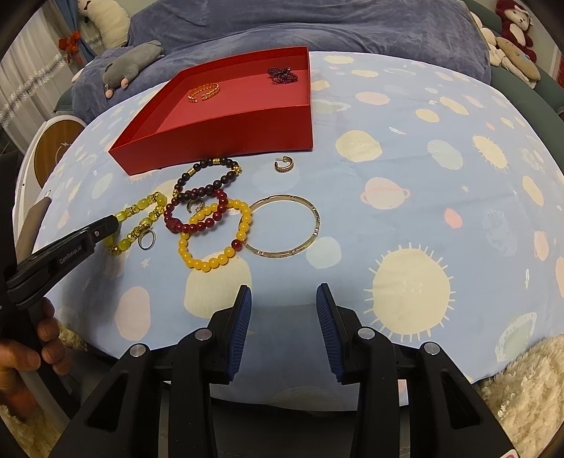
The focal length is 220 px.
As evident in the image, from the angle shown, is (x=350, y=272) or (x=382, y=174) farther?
(x=382, y=174)

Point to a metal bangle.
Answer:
(285,227)

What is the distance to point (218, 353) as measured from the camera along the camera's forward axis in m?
0.07

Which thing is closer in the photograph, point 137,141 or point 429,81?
point 137,141

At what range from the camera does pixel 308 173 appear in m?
0.19

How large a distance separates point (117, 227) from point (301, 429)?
24.0 cm

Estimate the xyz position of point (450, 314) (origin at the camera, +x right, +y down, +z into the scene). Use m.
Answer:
(0.115, 0.058, 0.113)

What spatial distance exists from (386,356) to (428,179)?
17.2 centimetres

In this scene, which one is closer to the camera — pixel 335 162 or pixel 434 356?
pixel 434 356

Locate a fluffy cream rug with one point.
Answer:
(528, 366)

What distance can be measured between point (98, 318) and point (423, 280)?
0.28 meters

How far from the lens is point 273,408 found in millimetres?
107

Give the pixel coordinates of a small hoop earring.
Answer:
(283, 164)

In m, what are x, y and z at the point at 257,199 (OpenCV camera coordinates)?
(-0.020, -0.025, 0.186)

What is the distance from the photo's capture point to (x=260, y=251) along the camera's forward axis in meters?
0.16

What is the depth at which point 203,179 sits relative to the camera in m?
0.21

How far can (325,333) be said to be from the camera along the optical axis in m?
0.10

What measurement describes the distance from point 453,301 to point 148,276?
23.9cm

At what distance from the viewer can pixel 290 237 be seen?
0.534 feet

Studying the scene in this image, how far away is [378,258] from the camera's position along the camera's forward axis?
0.473 ft
